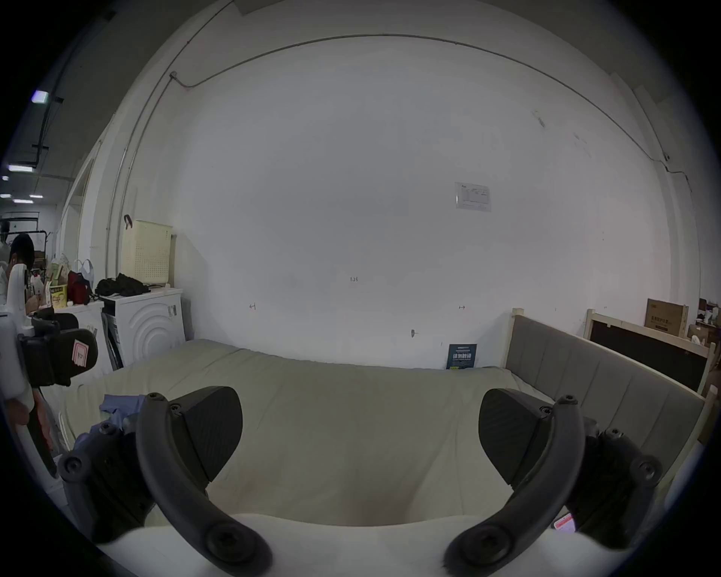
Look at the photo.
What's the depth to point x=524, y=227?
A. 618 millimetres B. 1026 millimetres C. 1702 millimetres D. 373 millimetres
B
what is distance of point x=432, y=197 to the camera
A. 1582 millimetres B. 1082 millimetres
B
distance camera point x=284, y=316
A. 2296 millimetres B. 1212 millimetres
B
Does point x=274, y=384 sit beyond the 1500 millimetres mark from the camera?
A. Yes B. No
B
